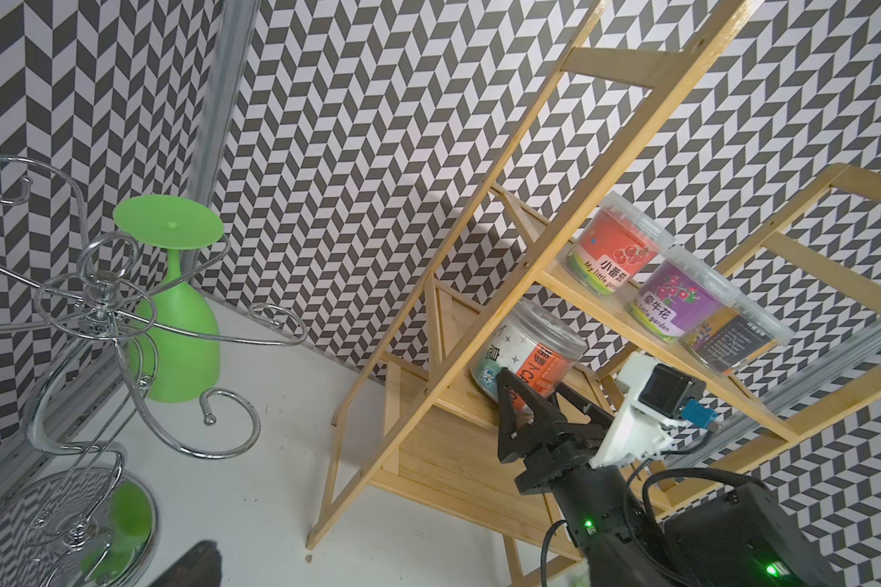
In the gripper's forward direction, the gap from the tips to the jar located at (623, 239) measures 24.2 cm.
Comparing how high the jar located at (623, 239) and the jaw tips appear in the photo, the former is higher.
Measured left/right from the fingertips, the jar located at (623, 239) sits 19.0 cm to the right.
